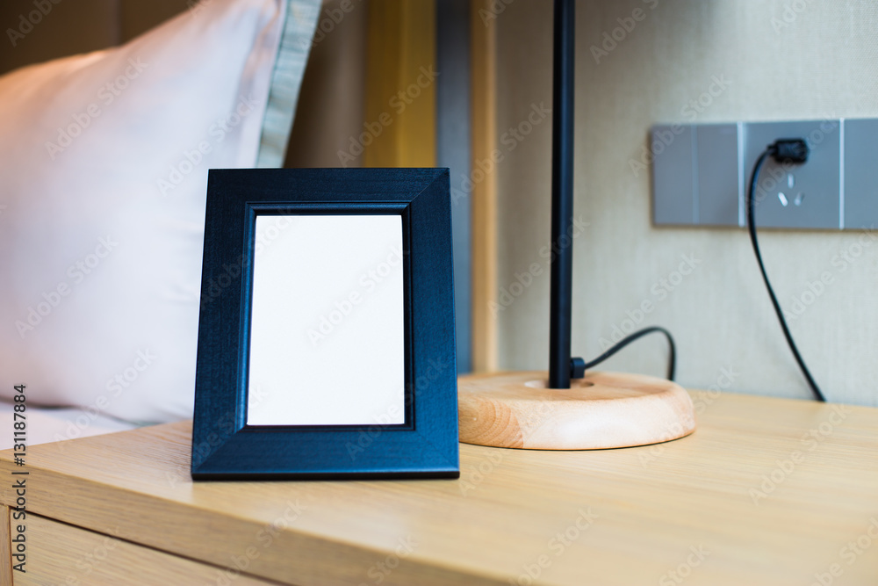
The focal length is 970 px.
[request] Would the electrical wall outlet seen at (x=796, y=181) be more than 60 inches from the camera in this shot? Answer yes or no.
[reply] No.
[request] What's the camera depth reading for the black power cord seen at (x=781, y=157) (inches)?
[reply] About 32.3 inches.
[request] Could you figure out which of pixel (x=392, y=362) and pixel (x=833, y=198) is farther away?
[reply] Pixel (x=833, y=198).
